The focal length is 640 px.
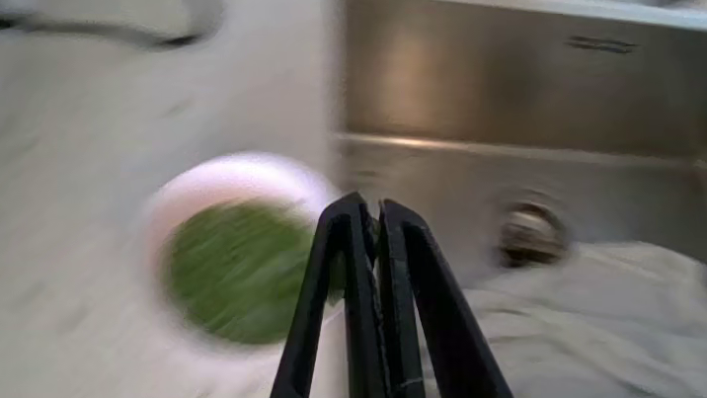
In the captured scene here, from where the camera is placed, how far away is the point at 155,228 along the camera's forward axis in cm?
39.1

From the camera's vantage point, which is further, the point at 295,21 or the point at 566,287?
the point at 566,287

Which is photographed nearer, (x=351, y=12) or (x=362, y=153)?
(x=351, y=12)

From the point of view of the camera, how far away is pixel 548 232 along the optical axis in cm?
68.1

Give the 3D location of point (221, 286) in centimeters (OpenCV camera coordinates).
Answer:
(-8.1, 5.4, 38.5)

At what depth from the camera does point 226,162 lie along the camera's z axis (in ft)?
1.32

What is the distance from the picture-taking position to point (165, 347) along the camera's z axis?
387 millimetres

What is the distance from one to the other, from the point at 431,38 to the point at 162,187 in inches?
11.52

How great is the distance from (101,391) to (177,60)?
0.805 feet

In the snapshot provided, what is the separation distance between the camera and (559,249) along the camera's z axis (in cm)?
67.6

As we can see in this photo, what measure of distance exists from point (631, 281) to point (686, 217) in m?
0.12

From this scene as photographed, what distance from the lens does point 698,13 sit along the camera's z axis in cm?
59.2

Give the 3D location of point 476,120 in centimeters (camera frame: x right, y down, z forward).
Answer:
(12.9, -8.2, 69.4)

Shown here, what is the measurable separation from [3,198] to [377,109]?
1.251 feet

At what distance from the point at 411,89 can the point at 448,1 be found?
4.33 inches

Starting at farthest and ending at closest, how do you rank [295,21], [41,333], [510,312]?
[510,312] > [295,21] > [41,333]

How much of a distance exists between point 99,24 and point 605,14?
42.8 centimetres

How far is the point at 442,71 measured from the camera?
63.3 cm

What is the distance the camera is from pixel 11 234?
402 mm

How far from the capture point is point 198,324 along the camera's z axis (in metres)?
0.37

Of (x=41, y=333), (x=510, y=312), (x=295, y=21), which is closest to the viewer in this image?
(x=41, y=333)

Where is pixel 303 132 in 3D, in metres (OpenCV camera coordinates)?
(-0.037, -0.048, 0.468)
